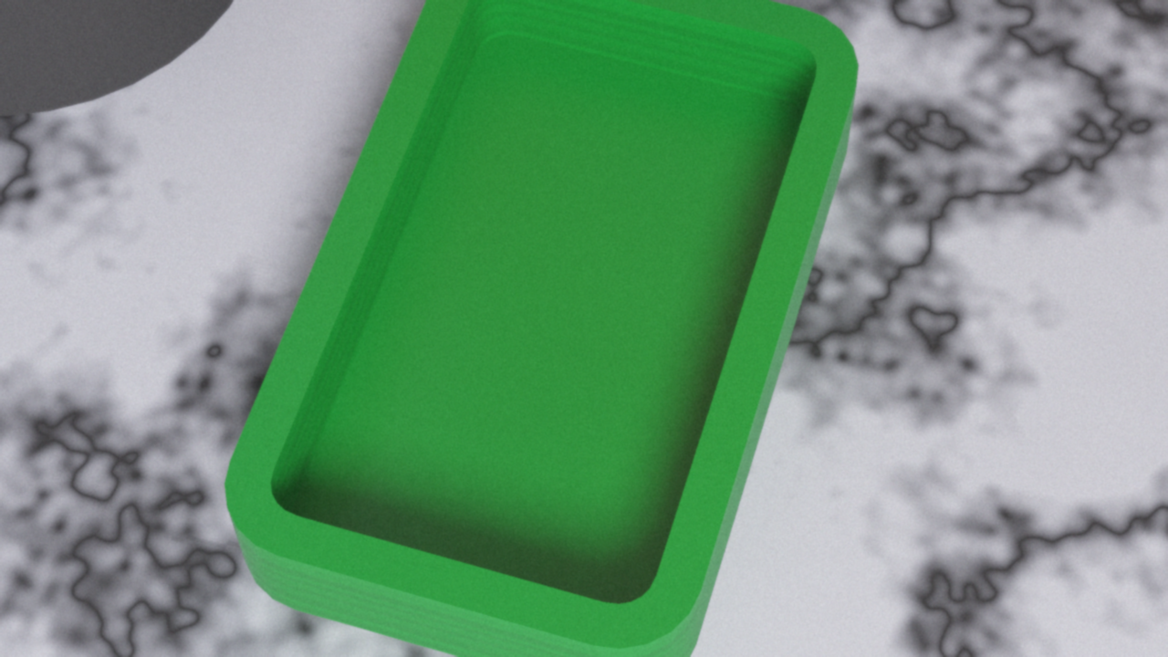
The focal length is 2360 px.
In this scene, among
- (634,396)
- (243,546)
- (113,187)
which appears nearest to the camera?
(243,546)

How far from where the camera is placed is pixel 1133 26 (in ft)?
1.377

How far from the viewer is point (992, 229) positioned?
1.309 feet

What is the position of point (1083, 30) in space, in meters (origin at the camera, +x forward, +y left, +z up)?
(0.419, -0.089, 0.053)

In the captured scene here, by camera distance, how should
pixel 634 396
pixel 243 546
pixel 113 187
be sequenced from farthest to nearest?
pixel 113 187 → pixel 634 396 → pixel 243 546

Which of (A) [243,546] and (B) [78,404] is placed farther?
(B) [78,404]

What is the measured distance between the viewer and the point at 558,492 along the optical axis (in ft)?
1.222

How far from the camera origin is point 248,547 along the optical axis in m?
0.354

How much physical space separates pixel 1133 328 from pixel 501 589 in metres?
0.118

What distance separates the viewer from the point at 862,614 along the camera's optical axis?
1.197 feet

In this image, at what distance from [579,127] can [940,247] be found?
65mm

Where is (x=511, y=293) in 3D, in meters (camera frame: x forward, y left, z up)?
(0.391, 0.012, 0.006)

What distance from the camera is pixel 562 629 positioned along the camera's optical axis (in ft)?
1.123

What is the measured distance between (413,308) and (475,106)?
0.042 m

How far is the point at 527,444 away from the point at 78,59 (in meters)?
0.105

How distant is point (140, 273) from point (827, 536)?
0.123 metres

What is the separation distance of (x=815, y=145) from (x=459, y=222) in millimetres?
61

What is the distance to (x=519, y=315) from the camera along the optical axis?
0.388 m

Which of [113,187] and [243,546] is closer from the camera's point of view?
[243,546]

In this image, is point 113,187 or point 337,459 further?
point 113,187

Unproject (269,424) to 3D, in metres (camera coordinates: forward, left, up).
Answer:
(0.360, 0.048, -0.015)

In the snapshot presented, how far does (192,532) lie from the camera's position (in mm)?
373

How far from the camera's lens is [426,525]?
37.0cm
